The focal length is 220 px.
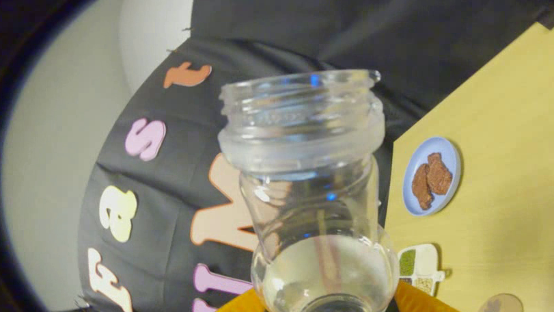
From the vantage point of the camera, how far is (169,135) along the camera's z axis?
2.881 ft

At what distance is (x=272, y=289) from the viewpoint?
76mm

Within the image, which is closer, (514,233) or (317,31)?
(514,233)

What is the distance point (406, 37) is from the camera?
0.694m

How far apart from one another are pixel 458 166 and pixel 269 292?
438mm

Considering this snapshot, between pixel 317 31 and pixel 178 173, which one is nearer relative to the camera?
pixel 178 173

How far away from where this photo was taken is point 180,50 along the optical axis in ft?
3.847

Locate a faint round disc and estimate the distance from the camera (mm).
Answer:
[503,307], 103 mm

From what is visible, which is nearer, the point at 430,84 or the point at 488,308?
the point at 488,308

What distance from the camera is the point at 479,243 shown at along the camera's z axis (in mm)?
216

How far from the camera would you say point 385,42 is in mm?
767

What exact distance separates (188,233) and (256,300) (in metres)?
0.694

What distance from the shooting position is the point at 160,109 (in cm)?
95.7

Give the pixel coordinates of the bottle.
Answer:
(309,208)

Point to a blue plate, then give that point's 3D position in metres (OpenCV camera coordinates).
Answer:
(432, 176), at (0.343, 0.042, 0.411)

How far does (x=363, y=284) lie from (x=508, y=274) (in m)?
0.301

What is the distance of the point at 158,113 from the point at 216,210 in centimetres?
61.7

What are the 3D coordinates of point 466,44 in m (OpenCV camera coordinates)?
(0.678, -0.573, 0.547)

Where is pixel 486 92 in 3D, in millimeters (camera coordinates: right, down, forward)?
(432, -192, 314)

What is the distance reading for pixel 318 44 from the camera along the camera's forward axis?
3.159ft
